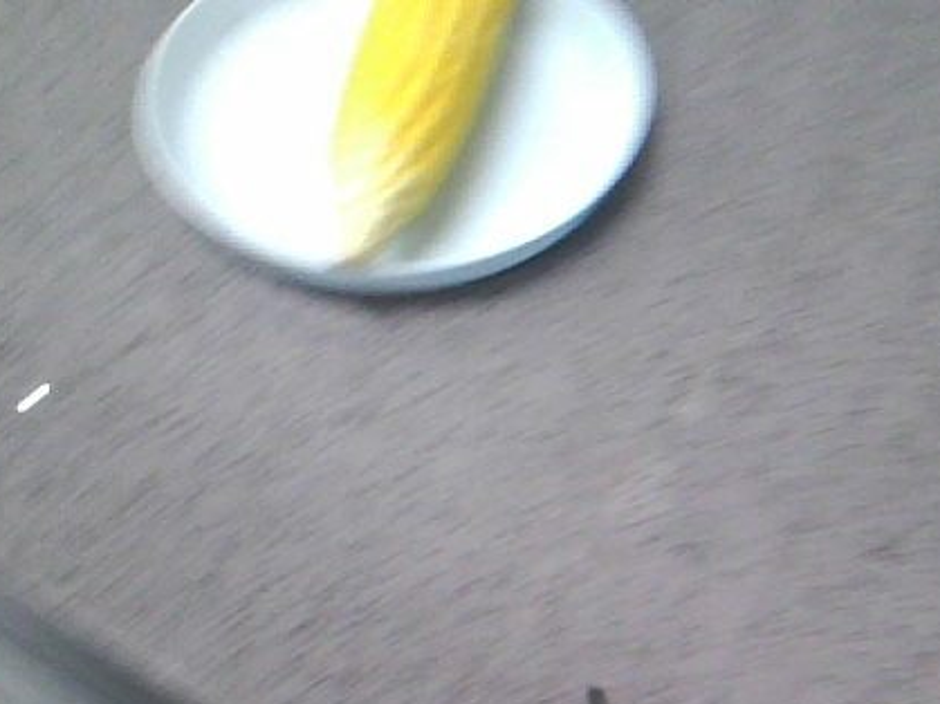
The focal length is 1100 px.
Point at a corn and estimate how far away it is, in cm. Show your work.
Position in the image: (427, 57)
Edge pixels: (342, 102), (463, 143)
Span in the image = sqrt((463 - 342)^2 + (143 - 102)^2) = 128 px
True span ≈ 4.4 cm
Depth = focal length * true span / span in the image = 1100 * 4.4 / 128 = 37.8 cm
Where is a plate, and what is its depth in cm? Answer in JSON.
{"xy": [243, 79], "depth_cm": 43.2}
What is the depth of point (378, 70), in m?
0.37
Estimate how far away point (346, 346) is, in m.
0.38
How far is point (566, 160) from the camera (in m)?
0.42
